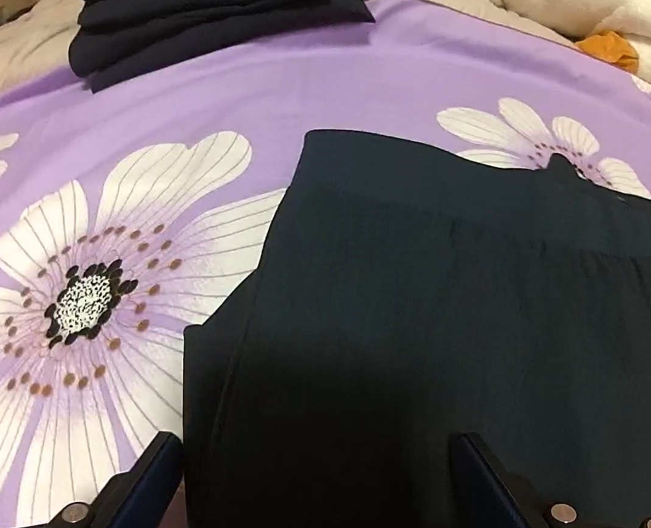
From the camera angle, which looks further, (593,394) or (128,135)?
(128,135)

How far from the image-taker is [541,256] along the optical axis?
16.5 centimetres

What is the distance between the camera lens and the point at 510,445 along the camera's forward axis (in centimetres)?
11.1

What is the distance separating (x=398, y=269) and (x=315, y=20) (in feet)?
0.980

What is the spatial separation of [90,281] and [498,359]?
18.8cm

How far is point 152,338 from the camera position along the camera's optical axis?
0.140 meters

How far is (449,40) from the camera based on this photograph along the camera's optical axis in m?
0.350

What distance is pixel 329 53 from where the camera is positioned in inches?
13.18

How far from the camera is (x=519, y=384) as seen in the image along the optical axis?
0.408 ft

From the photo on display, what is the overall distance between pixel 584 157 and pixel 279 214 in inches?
11.16

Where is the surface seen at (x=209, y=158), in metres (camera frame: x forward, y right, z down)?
(0.215, -0.069, -0.066)

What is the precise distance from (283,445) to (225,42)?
353 millimetres

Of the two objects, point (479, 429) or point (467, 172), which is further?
point (467, 172)

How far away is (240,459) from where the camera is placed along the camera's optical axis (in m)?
0.110

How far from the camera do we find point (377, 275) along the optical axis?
148mm

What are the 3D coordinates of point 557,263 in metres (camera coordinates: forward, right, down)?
(0.163, 0.116, -0.005)

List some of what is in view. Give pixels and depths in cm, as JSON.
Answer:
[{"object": "dark navy garment", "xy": [473, 343], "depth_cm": 13.4}, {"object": "purple flowered bedsheet", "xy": [212, 101], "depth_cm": 26.2}]

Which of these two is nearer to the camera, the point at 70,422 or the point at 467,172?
the point at 70,422
